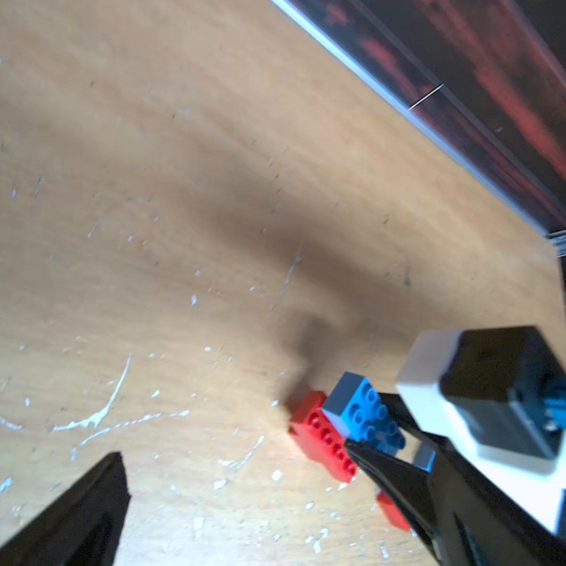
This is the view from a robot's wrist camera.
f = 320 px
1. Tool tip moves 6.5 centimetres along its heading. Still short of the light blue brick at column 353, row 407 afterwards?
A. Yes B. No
A
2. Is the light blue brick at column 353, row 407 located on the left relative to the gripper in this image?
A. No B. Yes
A
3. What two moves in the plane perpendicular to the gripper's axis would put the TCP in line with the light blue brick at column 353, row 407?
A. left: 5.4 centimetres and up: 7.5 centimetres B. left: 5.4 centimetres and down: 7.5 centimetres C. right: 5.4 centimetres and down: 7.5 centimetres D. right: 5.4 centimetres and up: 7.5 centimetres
C
